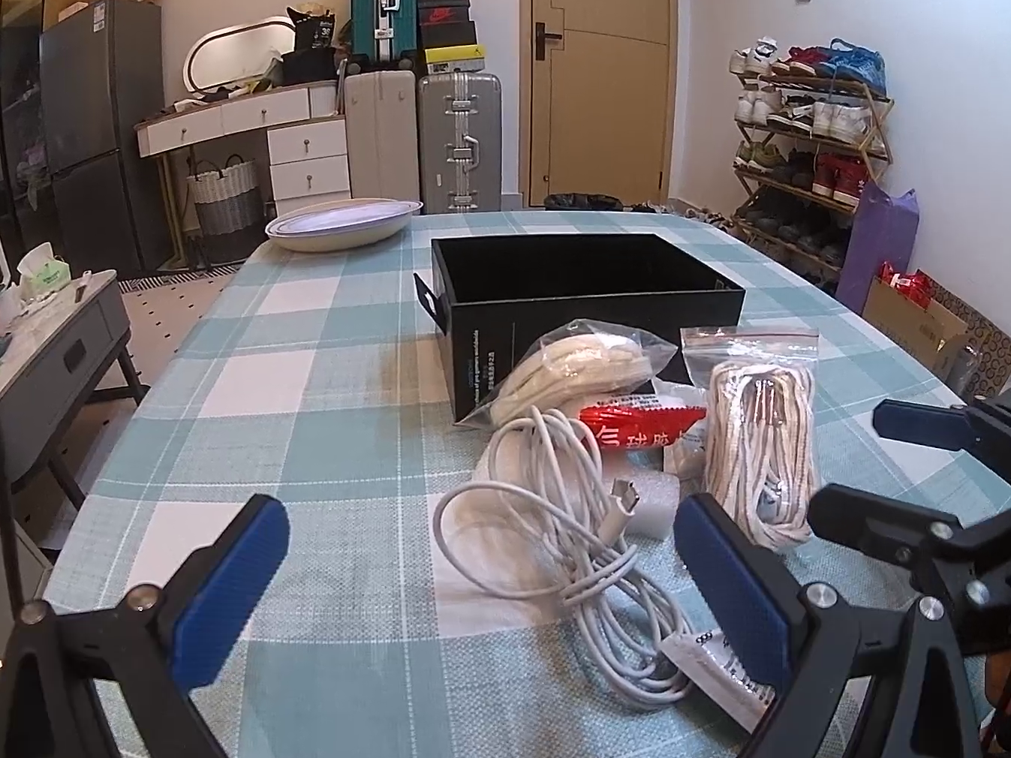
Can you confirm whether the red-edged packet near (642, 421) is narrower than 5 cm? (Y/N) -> Y.
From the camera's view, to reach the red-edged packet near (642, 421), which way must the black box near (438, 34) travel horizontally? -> right
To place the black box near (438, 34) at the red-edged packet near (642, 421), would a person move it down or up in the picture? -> down
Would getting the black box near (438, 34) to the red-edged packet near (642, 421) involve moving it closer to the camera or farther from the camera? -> closer
